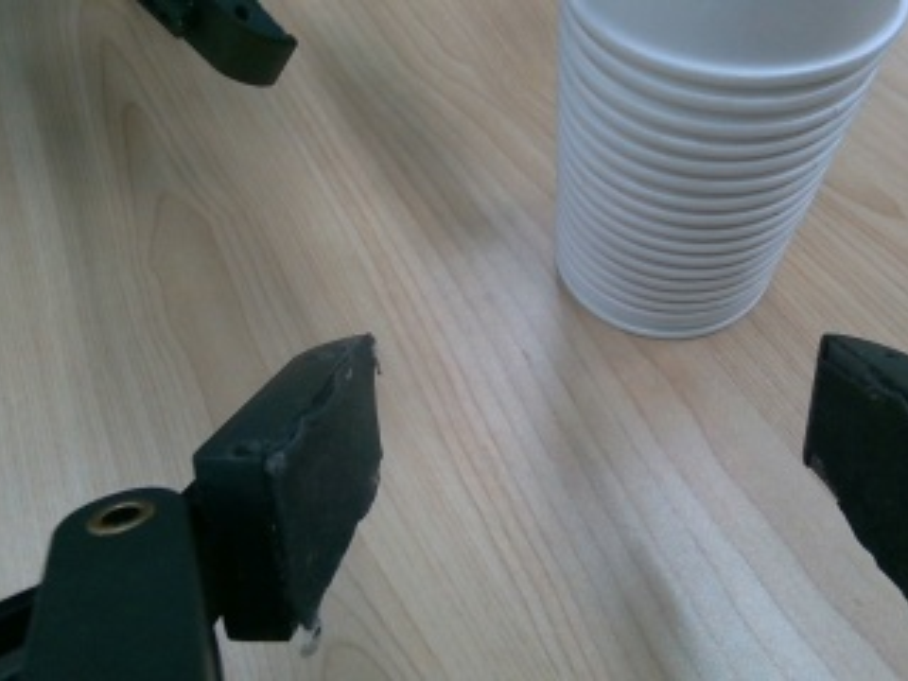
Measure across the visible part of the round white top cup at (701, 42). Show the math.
True size ~ 5.5 cm
Edge pixels: (600, 42), (889, 42)
Size in the image = 889 - 600 = 289 px
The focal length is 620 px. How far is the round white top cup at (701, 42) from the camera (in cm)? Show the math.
Distance = focal length * true size / size in the image = 620 * 5.5 / 289 = 11.8 cm
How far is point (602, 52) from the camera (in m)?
0.122
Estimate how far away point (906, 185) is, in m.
0.224
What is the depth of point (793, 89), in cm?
11.6
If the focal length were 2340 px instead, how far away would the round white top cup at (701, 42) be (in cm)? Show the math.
Distance = focal length * true size / size in the image = 2340 * 5.5 / 289 = 44.5 cm
